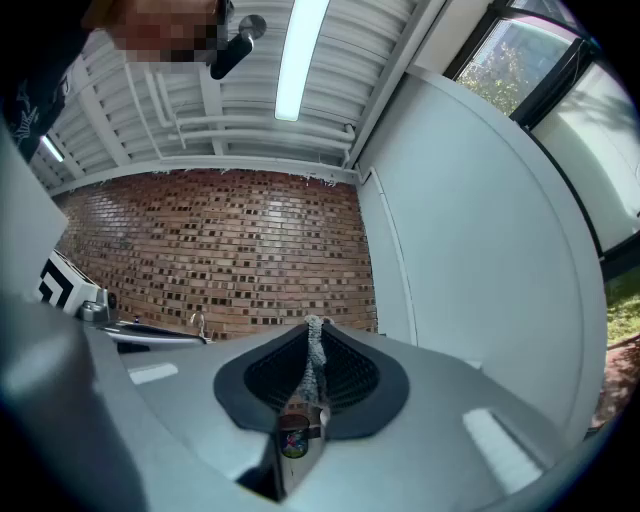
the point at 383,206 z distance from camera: 1.14 m
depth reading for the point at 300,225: 1.30 m
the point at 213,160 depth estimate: 1.25 m
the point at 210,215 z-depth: 1.12 m
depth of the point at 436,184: 0.70 m
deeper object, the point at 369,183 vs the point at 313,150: the point at 313,150
